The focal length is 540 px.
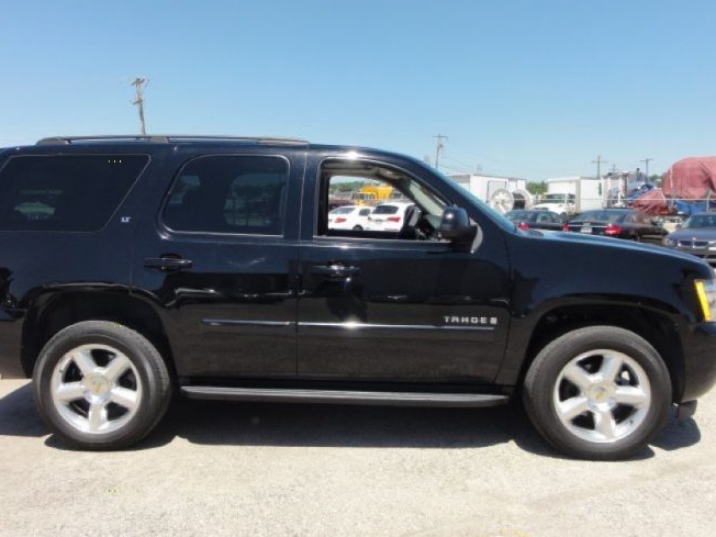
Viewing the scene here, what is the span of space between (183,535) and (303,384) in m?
1.17

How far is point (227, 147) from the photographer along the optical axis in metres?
3.53

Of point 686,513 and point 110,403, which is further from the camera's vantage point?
point 110,403

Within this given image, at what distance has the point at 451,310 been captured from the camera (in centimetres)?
336

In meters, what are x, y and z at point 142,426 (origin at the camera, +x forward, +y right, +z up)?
(3.36, -1.38, -1.01)

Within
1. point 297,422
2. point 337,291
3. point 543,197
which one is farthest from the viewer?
point 543,197

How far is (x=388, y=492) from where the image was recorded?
9.86ft

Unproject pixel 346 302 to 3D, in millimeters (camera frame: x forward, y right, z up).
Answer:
(3340, -74, -212)

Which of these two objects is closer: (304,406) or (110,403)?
(110,403)

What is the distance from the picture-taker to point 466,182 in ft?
149

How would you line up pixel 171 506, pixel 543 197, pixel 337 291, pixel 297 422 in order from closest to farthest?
pixel 171 506
pixel 337 291
pixel 297 422
pixel 543 197

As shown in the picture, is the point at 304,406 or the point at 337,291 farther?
the point at 304,406

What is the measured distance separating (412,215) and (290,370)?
5.62 feet

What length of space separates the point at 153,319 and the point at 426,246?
1.85m

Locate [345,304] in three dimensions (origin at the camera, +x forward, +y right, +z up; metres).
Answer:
(3.34, -0.08, -0.23)

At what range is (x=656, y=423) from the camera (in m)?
3.40

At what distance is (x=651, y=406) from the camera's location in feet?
11.1

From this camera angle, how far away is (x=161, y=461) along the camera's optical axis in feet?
10.7

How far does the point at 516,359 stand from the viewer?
11.3 ft

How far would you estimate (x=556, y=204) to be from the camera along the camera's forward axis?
42.5 meters

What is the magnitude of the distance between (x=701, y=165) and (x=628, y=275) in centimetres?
2938

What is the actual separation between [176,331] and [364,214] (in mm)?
14473

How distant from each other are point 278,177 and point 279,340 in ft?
3.48
